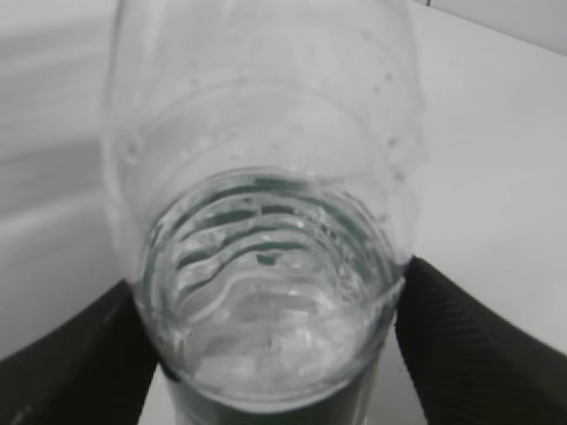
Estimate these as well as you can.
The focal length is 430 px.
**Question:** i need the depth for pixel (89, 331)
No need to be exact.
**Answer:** about 8 centimetres

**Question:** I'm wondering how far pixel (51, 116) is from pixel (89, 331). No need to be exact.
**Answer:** about 29 centimetres

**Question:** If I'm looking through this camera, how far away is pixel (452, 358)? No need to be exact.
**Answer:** about 9 centimetres

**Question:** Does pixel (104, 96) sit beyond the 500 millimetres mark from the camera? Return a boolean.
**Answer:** false

